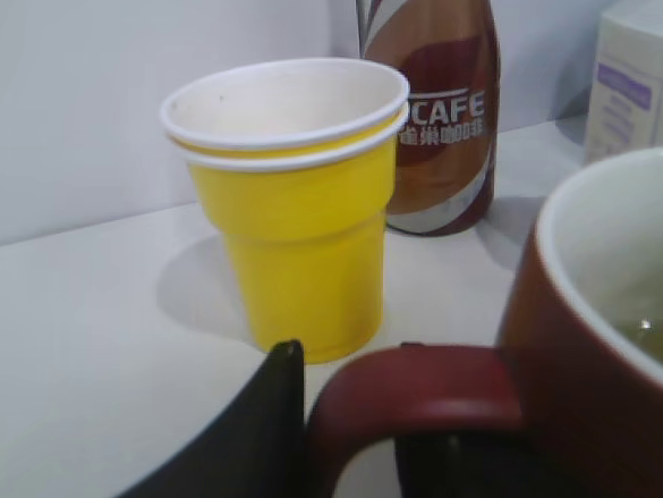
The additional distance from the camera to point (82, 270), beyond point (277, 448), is 6.2 in.
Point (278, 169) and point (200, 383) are 3.2 in apart.
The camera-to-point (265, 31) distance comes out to 10.2 in.
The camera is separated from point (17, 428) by 6.7 in.
